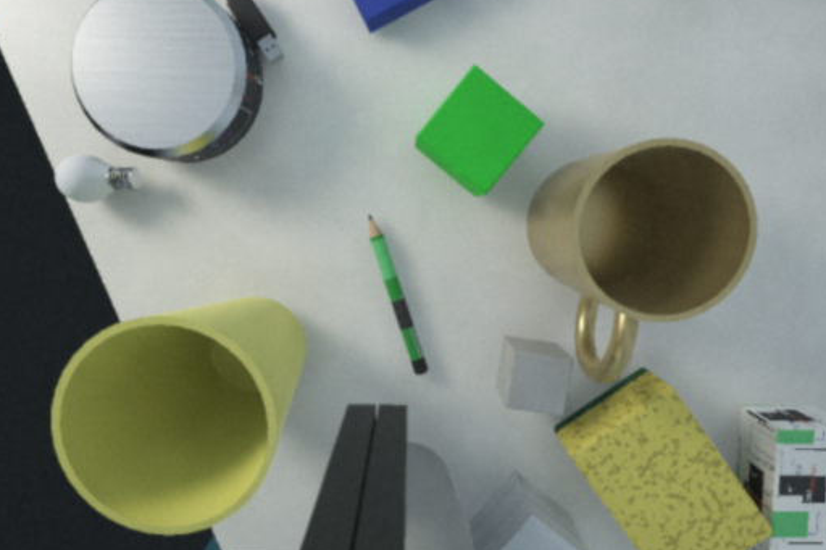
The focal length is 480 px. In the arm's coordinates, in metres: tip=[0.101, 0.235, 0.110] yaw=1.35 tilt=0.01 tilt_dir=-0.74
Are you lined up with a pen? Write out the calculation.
Pen: pixel (397, 299)
Going straight down, the gripper lands at: (393, 329)
Offset right in the picture ≈ 0.003 m
Offset up in the picture ≈ 0.019 m
Picture right, in the arm's axes = (cos(yaw), sin(yaw)) = (cos(1.35), sin(1.35)) = (0.219, 0.976)
Picture up, in the arm's axes = (-sin(yaw), cos(yaw)) = (-0.976, 0.219)
Move = offset right × picture right + offset up × picture up = 0.003 × (0.219, 0.976) + 0.019 × (-0.976, 0.219) = (-0.018, 0.007) m
New position = tip + move = (0.101, 0.235) + (-0.018, 0.007) = (0.083, 0.242) m
Length of the move = √((-0.018)² + 0.007²) = 0.019 m
Lined up (within 0.02 m)? 0.019 < 0.02, so yes
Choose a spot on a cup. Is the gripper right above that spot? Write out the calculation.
Cup: pixel (178, 412)
Going straight down, the gripper lands at: (393, 329)
Offset right in the picture ≈ -0.100 m
Offset up in the picture ≈ -0.030 m
Picture right, in the arm's axes = (cos(yaw), sin(yaw)) = (cos(1.35), sin(1.35)) = (0.219, 0.976)
Picture up, in the arm's axes = (-sin(yaw), cos(yaw)) = (-0.976, 0.219)
Move = offset right × picture right + offset up × picture up = -0.100 × (0.219, 0.976) + (-0.030) × (-0.976, 0.219) = (0.007, -0.104) m
New position = tip + move = (0.101, 0.235) + (0.007, -0.104) = (0.108, 0.131) m
Length of the move = √(0.007² + (-0.104)²) = 0.104 m
Lined up (within 0.02 m)? 0.104 ≥ 0.02, so no
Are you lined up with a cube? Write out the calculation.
Cube: pixel (478, 133)
Going straight down, the gripper lands at: (393, 329)
Offset right in the picture ≈ 0.041 m
Offset up in the picture ≈ 0.102 m
Picture right, in the arm's axes = (cos(yaw), sin(yaw)) = (cos(1.35), sin(1.35)) = (0.219, 0.976)
Picture up, in the arm's axes = (-sin(yaw), cos(yaw)) = (-0.976, 0.219)
Move = offset right × picture right + offset up × picture up = 0.041 × (0.219, 0.976) + 0.102 × (-0.976, 0.219) = (-0.091, 0.062) m
New position = tip + move = (0.101, 0.235) + (-0.091, 0.062) = (0.010, 0.297) m
Length of the move = √((-0.091)² + 0.062²) = 0.110 m
Lined up (within 0.02 m)? 0.110 ≥ 0.02, so no
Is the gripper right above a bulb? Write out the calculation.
Bulb: pixel (94, 178)
Going straight down, the gripper lands at: (393, 329)
Offset right in the picture ≈ -0.151 m
Offset up in the picture ≈ 0.083 m
Picture right, in the arm's axes = (cos(yaw), sin(yaw)) = (cos(1.35), sin(1.35)) = (0.219, 0.976)
Picture up, in the arm's axes = (-sin(yaw), cos(yaw)) = (-0.976, 0.219)
Move = offset right × picture right + offset up × picture up = -0.151 × (0.219, 0.976) + 0.083 × (-0.976, 0.219) = (-0.114, -0.129) m
New position = tip + move = (0.101, 0.235) + (-0.114, -0.129) = (-0.013, 0.106) m
Length of the move = √((-0.114)² + (-0.129)²) = 0.172 m
Lined up (within 0.02 m)? 0.172 ≥ 0.02, so no
